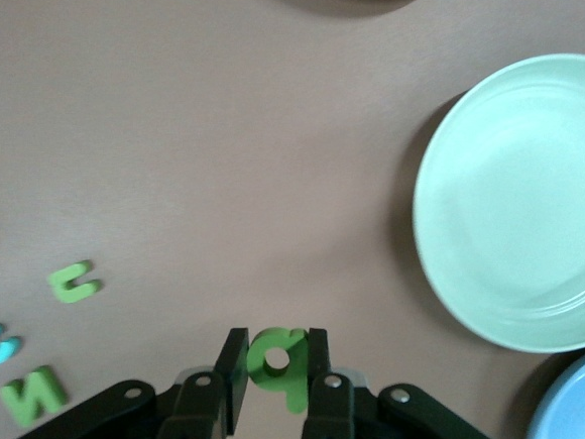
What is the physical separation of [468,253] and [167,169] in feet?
0.708

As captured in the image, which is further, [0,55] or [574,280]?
[574,280]

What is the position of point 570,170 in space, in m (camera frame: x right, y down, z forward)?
(0.198, -0.035, 0.271)

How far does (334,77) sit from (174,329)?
0.673ft

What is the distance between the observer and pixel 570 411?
283 mm

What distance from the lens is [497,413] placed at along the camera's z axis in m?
0.293

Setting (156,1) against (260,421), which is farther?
(260,421)

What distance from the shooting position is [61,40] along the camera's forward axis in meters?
0.252

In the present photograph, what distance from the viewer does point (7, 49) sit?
0.251 m

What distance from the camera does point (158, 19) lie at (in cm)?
25.4

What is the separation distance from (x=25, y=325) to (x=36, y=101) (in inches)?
5.89

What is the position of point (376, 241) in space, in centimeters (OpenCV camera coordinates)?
(6.0, 1.6, 27.6)

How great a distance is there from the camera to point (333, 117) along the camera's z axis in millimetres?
266

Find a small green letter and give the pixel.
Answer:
(275, 358)

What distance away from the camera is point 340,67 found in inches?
10.37

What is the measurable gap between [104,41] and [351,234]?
0.681 feet

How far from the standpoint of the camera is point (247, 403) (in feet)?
0.922
